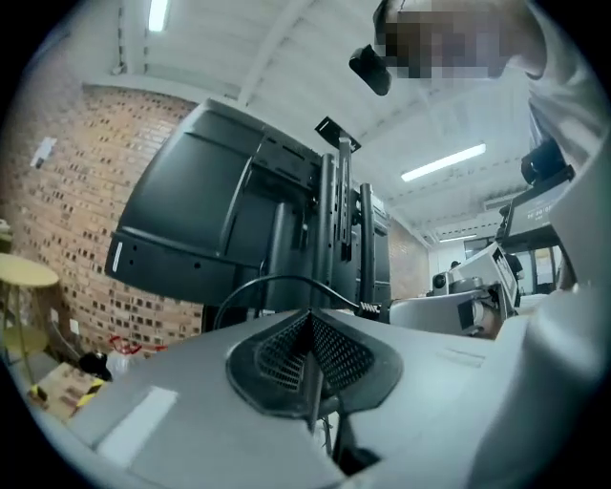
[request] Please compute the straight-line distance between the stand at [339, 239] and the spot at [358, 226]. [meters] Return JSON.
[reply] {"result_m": 0.187}
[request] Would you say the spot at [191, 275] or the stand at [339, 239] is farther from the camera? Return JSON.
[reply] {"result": "stand at [339, 239]"}
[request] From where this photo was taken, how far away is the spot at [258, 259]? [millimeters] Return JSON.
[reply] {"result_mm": 365}
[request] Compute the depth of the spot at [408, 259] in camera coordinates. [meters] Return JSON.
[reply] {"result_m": 2.921}
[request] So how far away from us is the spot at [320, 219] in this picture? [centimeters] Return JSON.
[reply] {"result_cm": 37.3}
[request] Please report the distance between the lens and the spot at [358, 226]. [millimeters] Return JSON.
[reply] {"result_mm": 584}
